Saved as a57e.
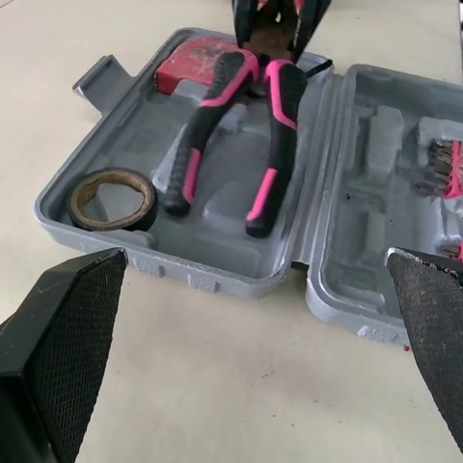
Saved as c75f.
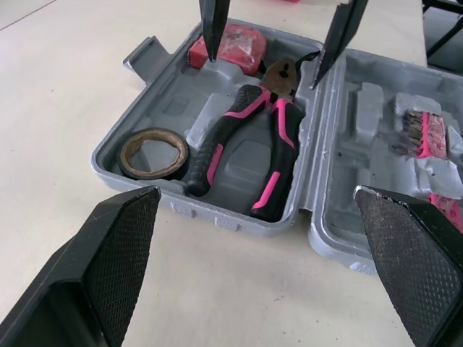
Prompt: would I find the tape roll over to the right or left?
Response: left

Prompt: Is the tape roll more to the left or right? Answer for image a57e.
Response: left

